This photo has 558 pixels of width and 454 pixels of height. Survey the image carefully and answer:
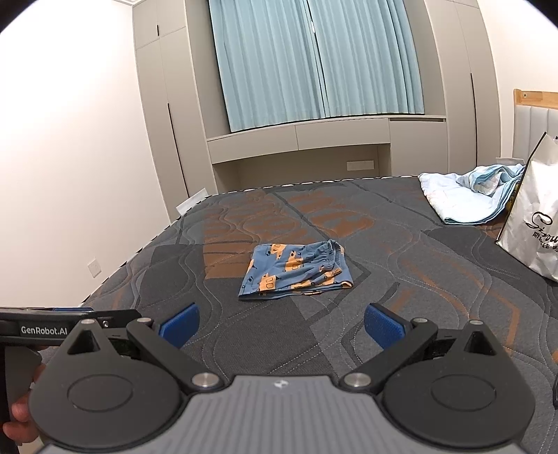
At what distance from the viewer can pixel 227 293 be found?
66.4cm

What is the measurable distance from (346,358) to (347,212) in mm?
665

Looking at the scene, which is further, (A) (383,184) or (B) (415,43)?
(B) (415,43)

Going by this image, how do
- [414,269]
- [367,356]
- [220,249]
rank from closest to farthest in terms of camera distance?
1. [367,356]
2. [414,269]
3. [220,249]

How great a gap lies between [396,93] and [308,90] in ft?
2.612

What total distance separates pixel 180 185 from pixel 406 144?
186.3 cm

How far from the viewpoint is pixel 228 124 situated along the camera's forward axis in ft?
7.369

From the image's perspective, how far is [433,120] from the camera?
1.483 metres

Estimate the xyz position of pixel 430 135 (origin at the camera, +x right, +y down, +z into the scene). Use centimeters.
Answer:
(110.9, -80.0, 154.3)

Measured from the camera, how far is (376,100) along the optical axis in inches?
74.40

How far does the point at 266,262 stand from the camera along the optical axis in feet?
2.201

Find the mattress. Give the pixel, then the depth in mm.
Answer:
(419, 279), 559 mm

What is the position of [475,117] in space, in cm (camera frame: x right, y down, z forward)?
(149.7, -97.2, 136.3)

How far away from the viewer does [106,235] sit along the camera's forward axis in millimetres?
1492

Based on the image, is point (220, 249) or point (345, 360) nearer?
point (345, 360)

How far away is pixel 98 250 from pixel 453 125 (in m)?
2.697

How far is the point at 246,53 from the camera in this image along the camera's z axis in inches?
74.05

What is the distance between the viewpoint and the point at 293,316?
544 mm
